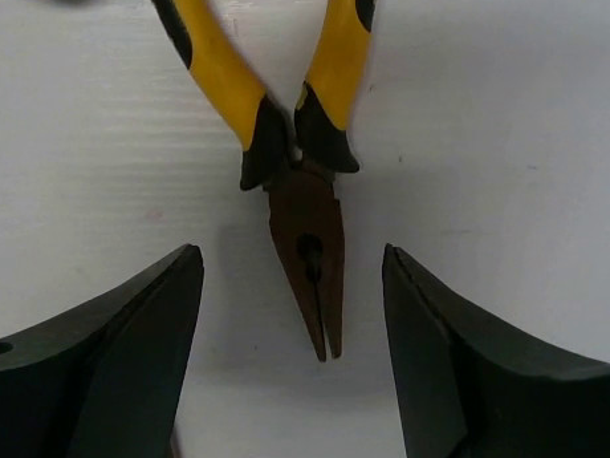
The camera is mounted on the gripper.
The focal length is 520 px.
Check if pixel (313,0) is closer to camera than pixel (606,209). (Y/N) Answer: Y
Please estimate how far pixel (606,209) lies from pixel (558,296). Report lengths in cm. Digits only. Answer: 3
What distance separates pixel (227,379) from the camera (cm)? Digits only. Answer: 19
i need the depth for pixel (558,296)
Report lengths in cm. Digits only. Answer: 18
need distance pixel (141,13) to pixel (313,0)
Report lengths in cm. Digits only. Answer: 5
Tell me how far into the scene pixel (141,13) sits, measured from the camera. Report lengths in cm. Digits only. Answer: 14
